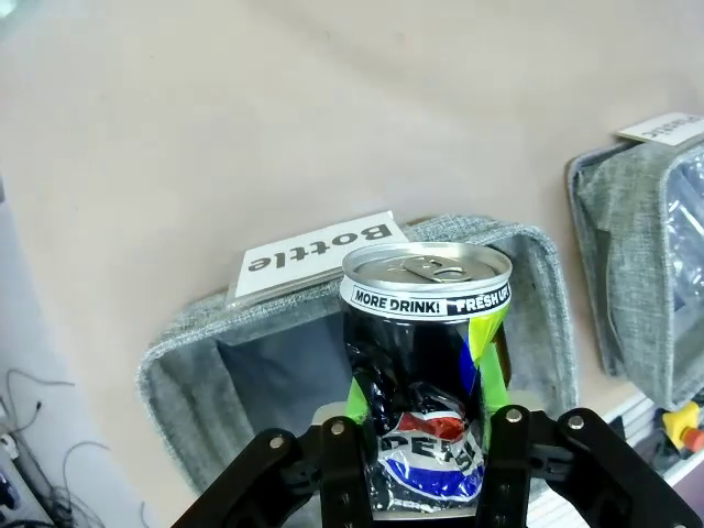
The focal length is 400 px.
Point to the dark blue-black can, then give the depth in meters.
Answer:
[427,364], 0.107 meters

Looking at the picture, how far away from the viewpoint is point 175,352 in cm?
25.0

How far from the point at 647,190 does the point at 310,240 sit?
0.25m

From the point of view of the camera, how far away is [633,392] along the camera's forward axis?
1.173 feet

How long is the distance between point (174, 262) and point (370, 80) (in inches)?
8.26

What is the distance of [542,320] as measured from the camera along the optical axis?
278mm

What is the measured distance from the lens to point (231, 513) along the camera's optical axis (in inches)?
2.99

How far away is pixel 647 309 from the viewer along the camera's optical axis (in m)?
0.25

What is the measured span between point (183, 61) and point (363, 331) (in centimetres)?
28.3

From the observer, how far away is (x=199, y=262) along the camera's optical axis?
294 millimetres

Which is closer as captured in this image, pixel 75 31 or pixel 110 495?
pixel 75 31

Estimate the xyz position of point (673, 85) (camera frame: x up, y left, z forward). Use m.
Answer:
(0.217, -0.377, 0.319)

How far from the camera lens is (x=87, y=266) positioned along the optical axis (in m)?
0.28

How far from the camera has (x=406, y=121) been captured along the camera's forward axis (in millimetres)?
297

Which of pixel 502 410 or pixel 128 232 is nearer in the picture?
pixel 502 410

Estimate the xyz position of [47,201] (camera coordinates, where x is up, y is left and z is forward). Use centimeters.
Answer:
(5.9, 26.5, 27.3)

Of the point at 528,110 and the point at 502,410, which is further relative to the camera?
the point at 528,110

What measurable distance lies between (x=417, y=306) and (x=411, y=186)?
0.21 meters
